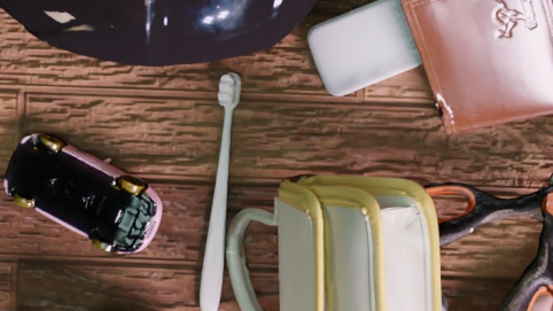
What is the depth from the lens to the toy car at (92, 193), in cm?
75.8
